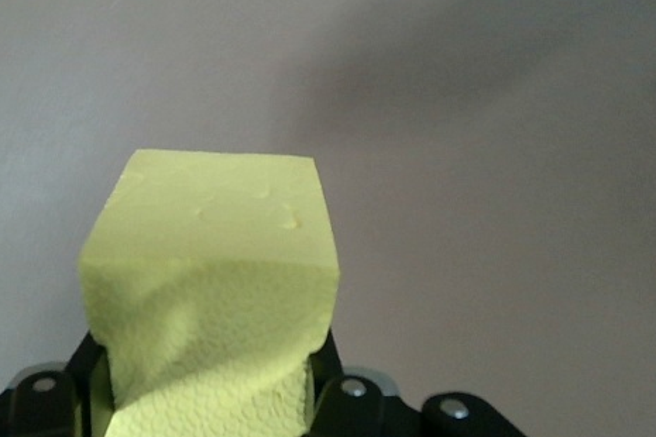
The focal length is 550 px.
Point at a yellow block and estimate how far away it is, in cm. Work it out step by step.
Position in the image: (209, 275)
Edges: (83, 294), (332, 308)
Size in the image = sqrt((332 - 83)^2 + (308 - 294)^2) = 249 px
Physical size ≈ 5.9 cm
Distance from the camera = focal length * physical size / size in the image = 550 * 5.9 / 249 = 13.0 cm
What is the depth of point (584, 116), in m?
0.297
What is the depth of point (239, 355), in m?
0.135
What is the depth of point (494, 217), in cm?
31.5
